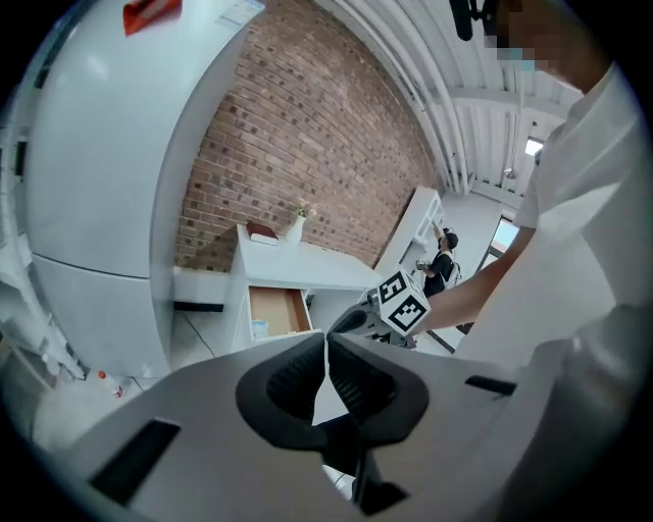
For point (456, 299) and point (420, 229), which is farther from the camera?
point (420, 229)
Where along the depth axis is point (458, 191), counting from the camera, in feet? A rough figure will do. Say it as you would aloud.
eight feet
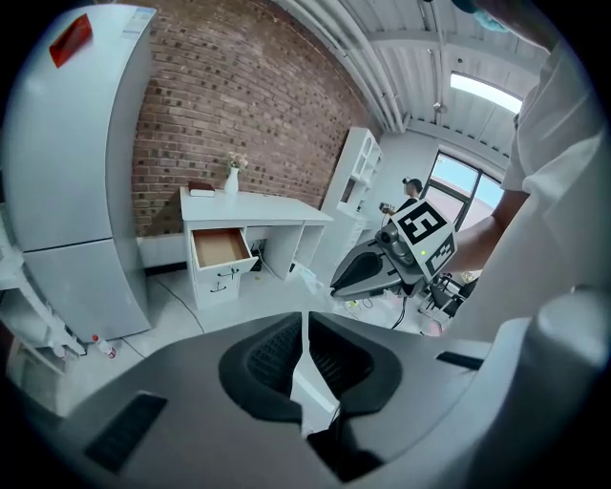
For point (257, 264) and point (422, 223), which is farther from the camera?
point (257, 264)
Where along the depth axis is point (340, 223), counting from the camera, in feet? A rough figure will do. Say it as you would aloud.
seven feet
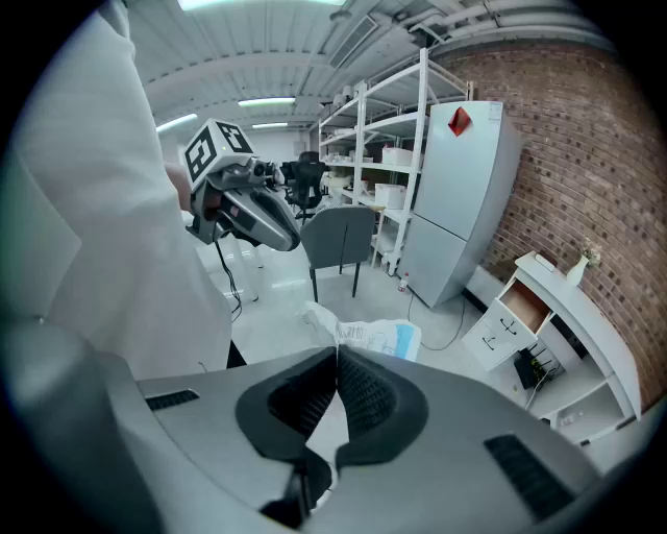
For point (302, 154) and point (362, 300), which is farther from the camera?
point (302, 154)
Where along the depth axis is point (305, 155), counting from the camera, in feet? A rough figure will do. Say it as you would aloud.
seven feet
